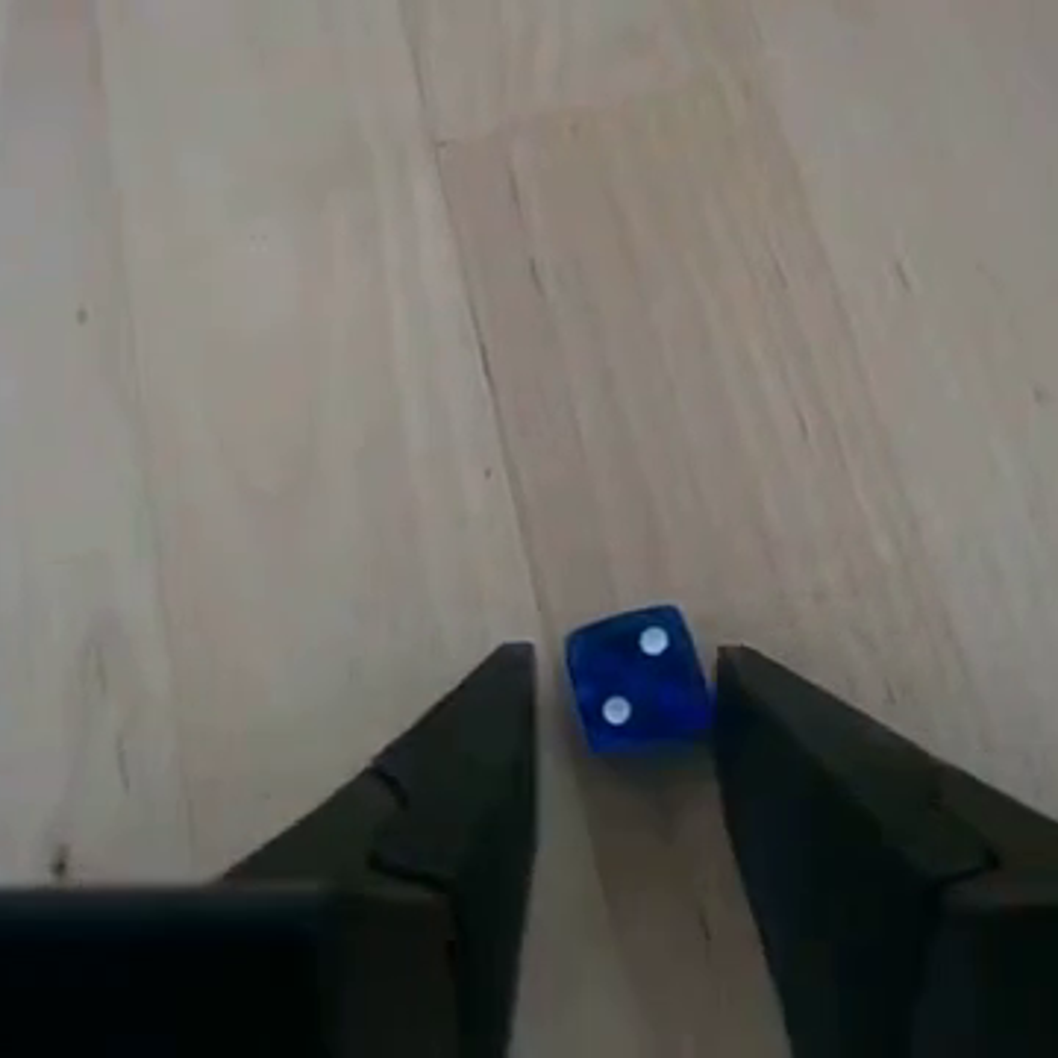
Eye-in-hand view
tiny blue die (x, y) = (636,683)
